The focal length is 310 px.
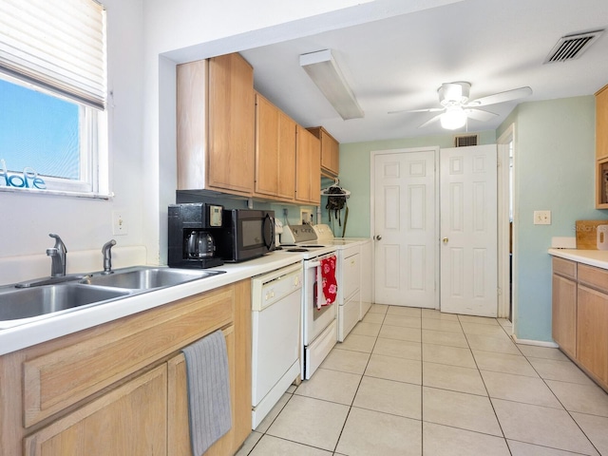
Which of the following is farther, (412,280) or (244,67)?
(412,280)

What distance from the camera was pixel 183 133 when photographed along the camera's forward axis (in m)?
1.83

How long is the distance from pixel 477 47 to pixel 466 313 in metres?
3.02

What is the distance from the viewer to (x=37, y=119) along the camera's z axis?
4.42ft

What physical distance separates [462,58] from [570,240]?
1.99m

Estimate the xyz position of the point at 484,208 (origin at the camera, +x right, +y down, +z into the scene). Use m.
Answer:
(2.20, -0.24, 3.73)

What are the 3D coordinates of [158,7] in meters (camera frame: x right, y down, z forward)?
(-0.82, -1.24, 1.72)

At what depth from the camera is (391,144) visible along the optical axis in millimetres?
4230

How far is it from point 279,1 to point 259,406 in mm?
2031

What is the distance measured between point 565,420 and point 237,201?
267 cm

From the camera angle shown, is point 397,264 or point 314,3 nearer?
point 314,3

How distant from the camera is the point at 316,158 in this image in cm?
358

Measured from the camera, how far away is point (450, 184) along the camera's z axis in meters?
3.88

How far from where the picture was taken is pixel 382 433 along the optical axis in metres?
1.66

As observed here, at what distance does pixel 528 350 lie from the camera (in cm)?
276

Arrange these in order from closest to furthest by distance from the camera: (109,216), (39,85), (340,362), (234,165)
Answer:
1. (39,85)
2. (109,216)
3. (234,165)
4. (340,362)

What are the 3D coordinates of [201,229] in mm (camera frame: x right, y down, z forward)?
(-560, 8, 1685)

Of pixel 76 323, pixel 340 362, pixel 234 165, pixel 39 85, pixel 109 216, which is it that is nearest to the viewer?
pixel 76 323

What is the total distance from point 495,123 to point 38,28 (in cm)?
404

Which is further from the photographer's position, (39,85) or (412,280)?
(412,280)

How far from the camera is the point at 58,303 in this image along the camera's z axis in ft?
3.78

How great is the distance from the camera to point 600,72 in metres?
2.32

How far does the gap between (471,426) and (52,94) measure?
2.71 metres
